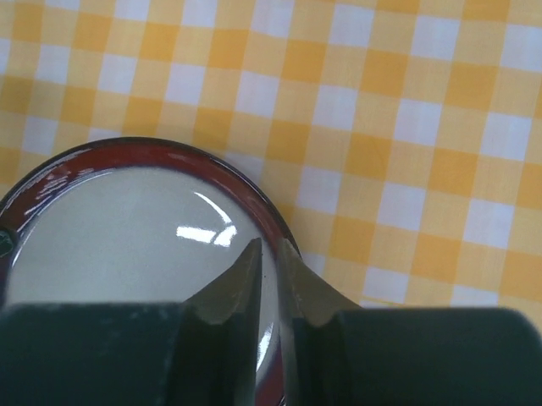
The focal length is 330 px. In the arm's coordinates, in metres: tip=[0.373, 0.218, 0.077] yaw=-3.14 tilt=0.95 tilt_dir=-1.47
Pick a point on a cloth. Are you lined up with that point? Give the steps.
Cloth: pixel (383, 118)
Spot straight below the gripper: (279, 237)
Offset right in the image ≈ 0.062 m
Offset up in the image ≈ 0.073 m
Image right, in the arm's axes = (cos(yaw), sin(yaw)) = (cos(-3.14), sin(-3.14)) = (-1.000, -0.002)
Image up, in the arm's axes = (-sin(yaw), cos(yaw)) = (0.002, -1.000)
Move = offset right × image right + offset up × image up = 0.062 × (-1.000, -0.002) + 0.073 × (0.002, -1.000) = (-0.062, -0.073) m
New position = tip + move = (0.373, 0.218) + (-0.062, -0.073) = (0.311, 0.145) m
Distance to move = √((-0.062)² + (-0.073)²) = 0.096 m
Lined up (within 0.02 m)? 0.096 ≥ 0.02, so no
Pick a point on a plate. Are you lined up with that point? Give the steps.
Plate: pixel (121, 219)
Spot straight below the gripper: (279, 237)
Offset right in the image ≈ -0.103 m
Offset up in the image ≈ 0.010 m
Image right, in the arm's axes = (cos(yaw), sin(yaw)) = (cos(-3.14), sin(-3.14)) = (-1.000, -0.002)
Image up, in the arm's axes = (-sin(yaw), cos(yaw)) = (0.002, -1.000)
Move = offset right × image right + offset up × image up = -0.103 × (-1.000, -0.002) + 0.010 × (0.002, -1.000) = (0.103, -0.010) m
New position = tip + move = (0.373, 0.218) + (0.103, -0.010) = (0.476, 0.208) m
Distance to move = √(0.103² + (-0.010)²) = 0.103 m
Lined up (within 0.02 m)? 0.103 ≥ 0.02, so no
